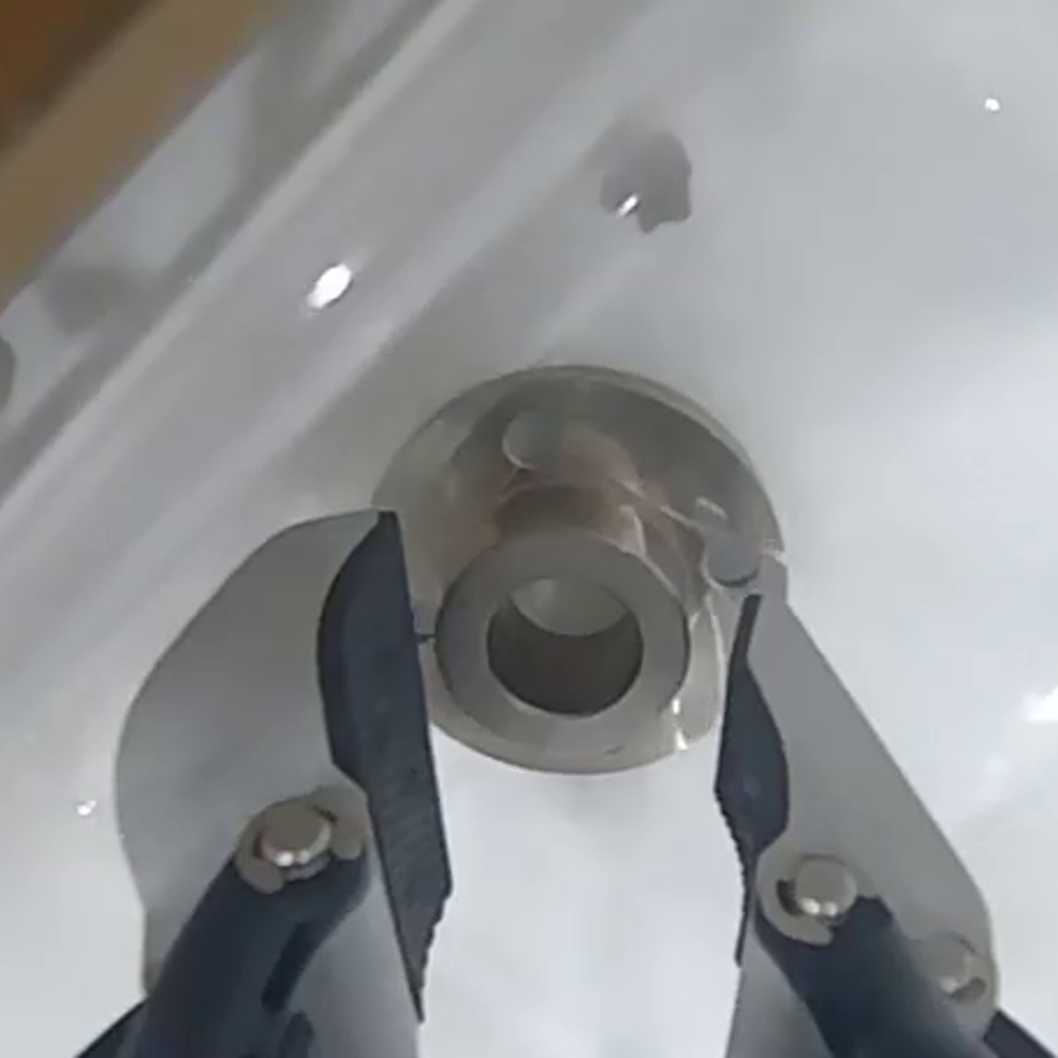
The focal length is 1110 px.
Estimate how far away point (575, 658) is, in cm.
14.1
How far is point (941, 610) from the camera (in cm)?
17.2
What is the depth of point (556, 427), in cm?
15.0
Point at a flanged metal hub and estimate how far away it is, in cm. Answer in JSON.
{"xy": [591, 535], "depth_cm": 13.1}
